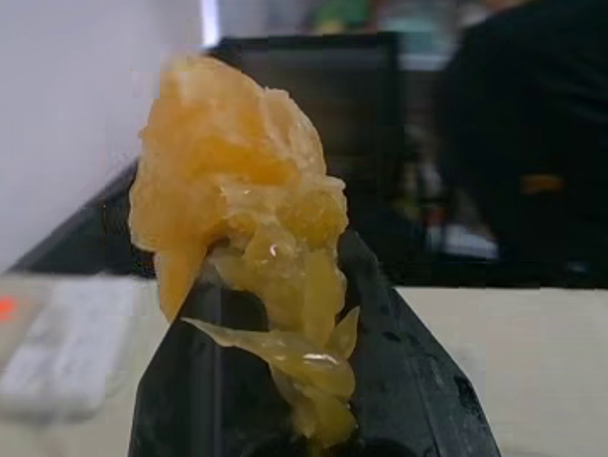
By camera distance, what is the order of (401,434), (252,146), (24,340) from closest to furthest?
(401,434)
(252,146)
(24,340)

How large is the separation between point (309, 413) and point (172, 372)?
0.045 feet

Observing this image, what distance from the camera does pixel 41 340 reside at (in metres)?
0.564

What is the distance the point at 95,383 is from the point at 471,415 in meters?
0.508

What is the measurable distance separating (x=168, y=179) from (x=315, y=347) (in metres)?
0.039

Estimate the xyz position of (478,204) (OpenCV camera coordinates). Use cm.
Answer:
(24.0, -3.5, 97.7)

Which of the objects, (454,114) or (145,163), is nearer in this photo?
(145,163)

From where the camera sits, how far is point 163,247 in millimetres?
96

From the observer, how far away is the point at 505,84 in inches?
36.36

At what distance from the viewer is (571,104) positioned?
2.932 ft

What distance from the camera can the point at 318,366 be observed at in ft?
0.216

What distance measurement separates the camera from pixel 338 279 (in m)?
0.078

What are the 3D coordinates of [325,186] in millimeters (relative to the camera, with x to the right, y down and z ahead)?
(3, -6, 90)

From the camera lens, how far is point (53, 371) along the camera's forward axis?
528mm

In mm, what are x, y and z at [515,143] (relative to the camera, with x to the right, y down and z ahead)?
(278, -115, 927)

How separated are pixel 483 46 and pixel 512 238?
0.875 feet

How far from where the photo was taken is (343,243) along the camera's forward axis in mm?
86

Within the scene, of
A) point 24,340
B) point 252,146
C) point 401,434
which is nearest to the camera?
point 401,434

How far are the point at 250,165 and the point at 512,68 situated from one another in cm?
89.6

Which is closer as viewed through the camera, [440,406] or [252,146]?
[440,406]

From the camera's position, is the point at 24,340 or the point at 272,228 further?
the point at 24,340

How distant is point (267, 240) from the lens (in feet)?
0.260
